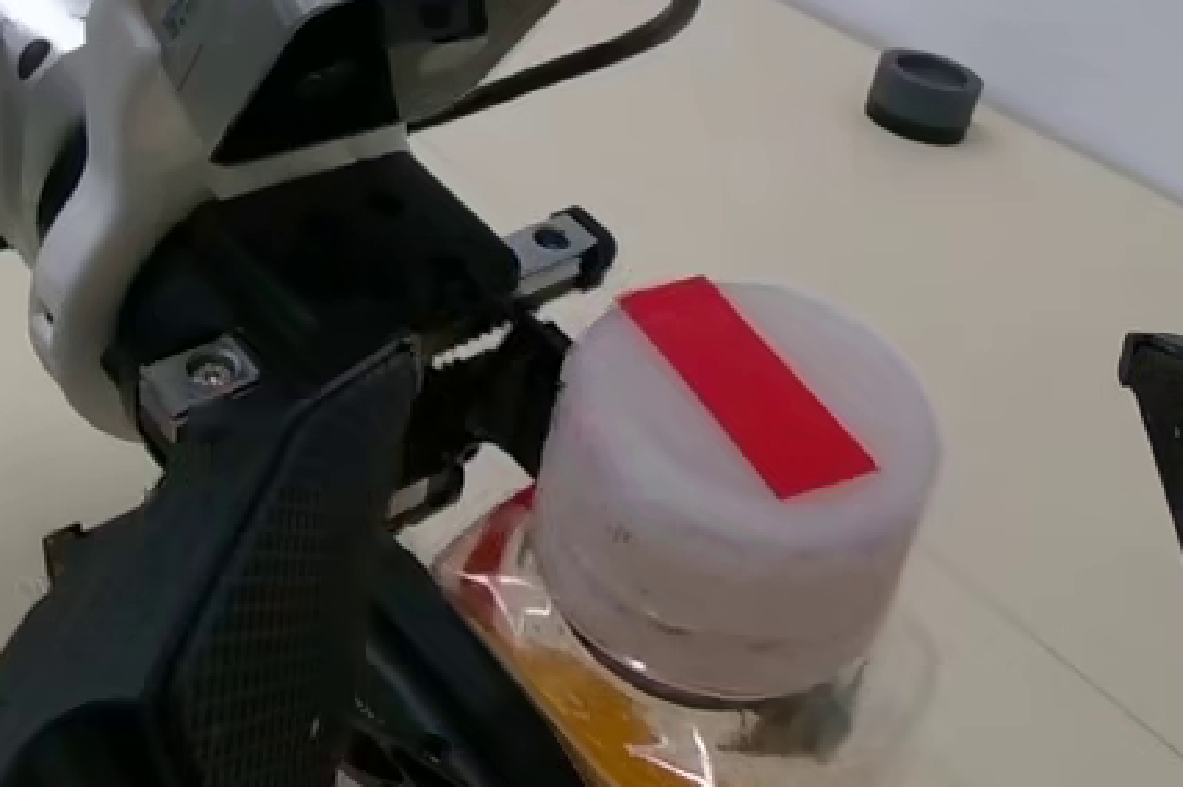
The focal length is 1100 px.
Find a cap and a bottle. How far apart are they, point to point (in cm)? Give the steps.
Cap: at (741, 461), depth ≈ 10.4 cm
Bottle: at (685, 591), depth ≈ 10.3 cm
Gap across the image ≈ 1.3 cm
Depth gap = 10.4 - 10.3 = 0.1 cm
Total distance = sqrt(gap across the image^2 + depth gap^2) = sqrt(1.3^2 + 0.1^2) = 1.3 cm
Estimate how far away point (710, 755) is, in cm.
11.3
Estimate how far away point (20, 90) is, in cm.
18.1
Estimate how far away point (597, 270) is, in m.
0.189
